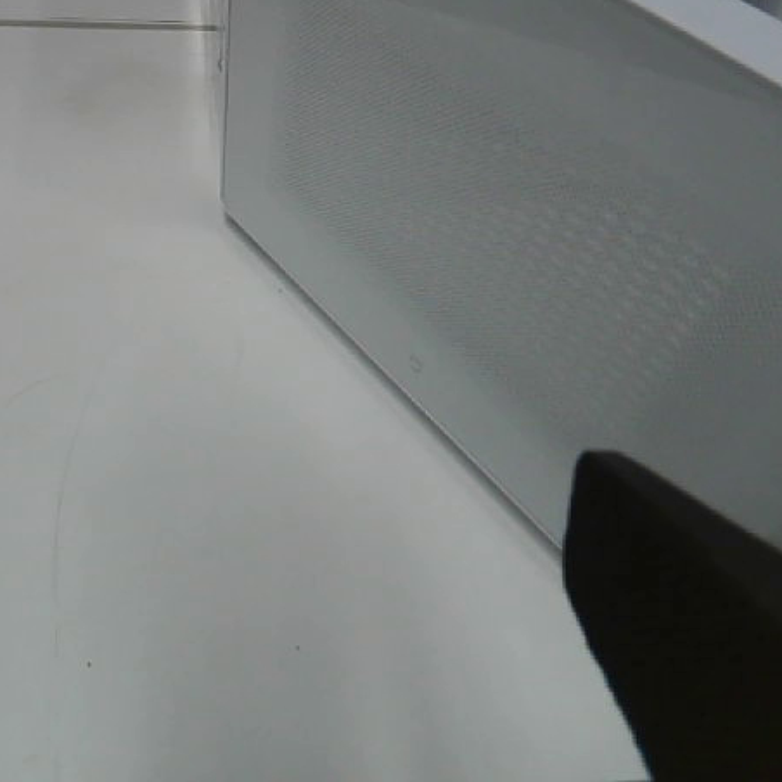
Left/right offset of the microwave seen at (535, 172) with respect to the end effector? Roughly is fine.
0.10 metres right, roughly.
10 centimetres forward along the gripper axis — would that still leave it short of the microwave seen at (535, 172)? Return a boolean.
True
